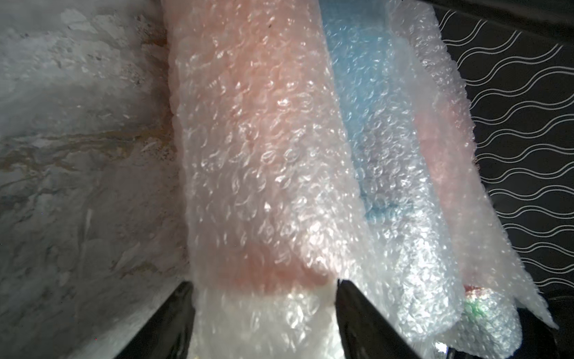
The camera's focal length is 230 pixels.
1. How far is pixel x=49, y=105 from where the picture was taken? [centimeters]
I'd estimate 10.5 cm.
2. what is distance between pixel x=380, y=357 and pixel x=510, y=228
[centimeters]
My estimate is 70.4 cm.
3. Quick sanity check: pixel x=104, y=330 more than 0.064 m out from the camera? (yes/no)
Yes.
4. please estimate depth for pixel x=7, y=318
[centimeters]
Somewhere near 8.9 cm.
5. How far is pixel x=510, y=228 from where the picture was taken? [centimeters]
Around 57.7 cm.
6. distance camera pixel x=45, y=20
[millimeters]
108 mm, roughly.
